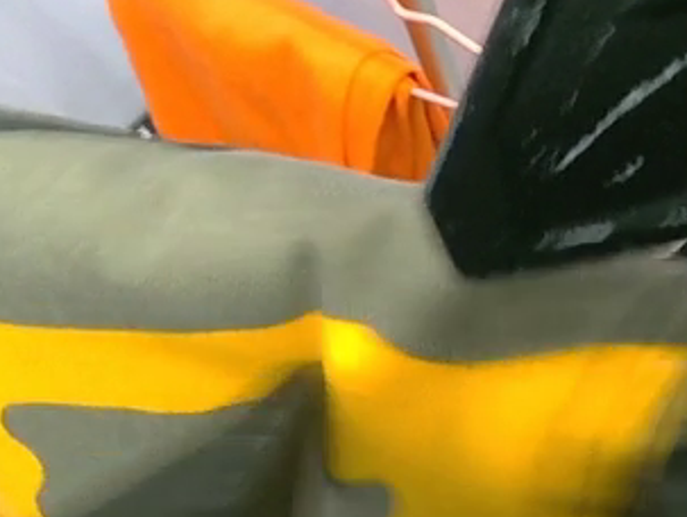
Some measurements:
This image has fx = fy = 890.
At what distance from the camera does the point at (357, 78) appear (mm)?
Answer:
431 mm
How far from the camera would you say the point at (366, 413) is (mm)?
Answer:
118 mm
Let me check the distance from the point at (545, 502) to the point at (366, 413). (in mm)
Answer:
26 mm
